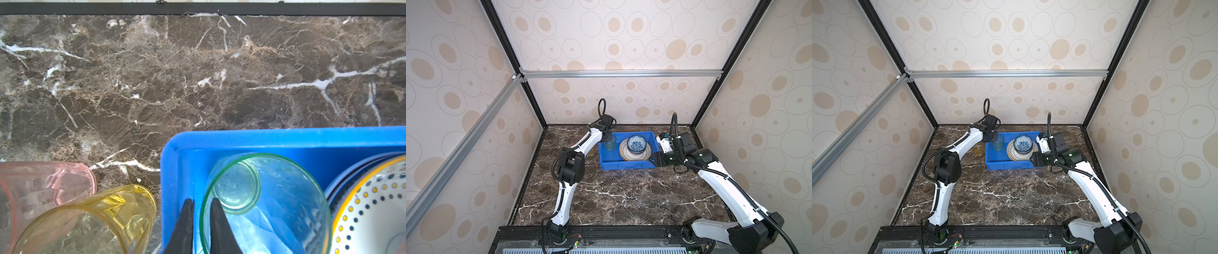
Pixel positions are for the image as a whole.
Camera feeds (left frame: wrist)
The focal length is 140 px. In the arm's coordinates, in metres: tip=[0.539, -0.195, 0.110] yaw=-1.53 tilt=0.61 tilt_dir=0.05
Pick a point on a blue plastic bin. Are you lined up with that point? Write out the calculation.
Blue plastic bin: pixel (285, 139)
Going straight down, the gripper lands at: (199, 209)
Error right in the image ≈ 0.057 m
Error up in the image ≈ 0.042 m
Image right, in the arm's axes = (cos(yaw), sin(yaw)) = (cos(-1.53), sin(-1.53)) = (0.041, -0.999)
Image up, in the arm's axes = (-sin(yaw), cos(yaw)) = (0.999, 0.041)
Move = error right · image right + error up · image up = 0.057 · (0.041, -0.999) + 0.042 · (0.999, 0.041) = (0.044, -0.055) m
New position = tip + move = (0.539, -0.195) + (0.044, -0.055) = (0.583, -0.250) m
Distance to move = √(0.044² + (-0.055)²) = 0.070 m
Lined up (within 0.02 m)? 0.070 ≥ 0.02, so no
